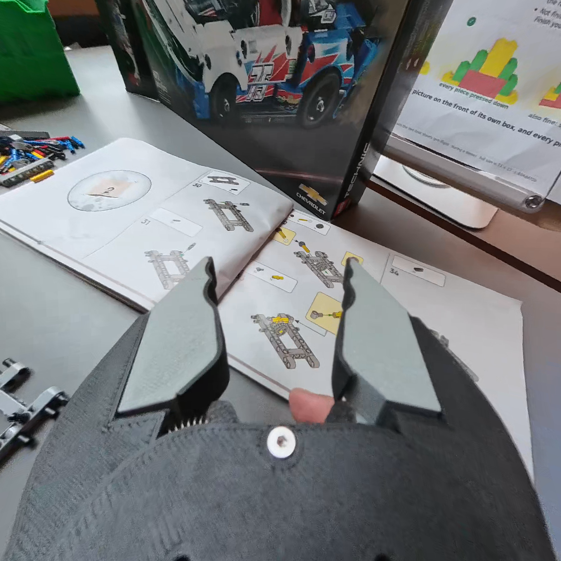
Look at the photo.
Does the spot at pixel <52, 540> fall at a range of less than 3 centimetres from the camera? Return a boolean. False
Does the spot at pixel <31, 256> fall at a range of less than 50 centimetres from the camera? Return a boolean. True
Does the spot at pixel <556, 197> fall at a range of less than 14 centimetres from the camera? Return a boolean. False
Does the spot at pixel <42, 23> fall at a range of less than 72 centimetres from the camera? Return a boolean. True
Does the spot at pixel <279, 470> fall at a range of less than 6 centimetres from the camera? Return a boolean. True
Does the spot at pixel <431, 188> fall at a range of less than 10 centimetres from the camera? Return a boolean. False
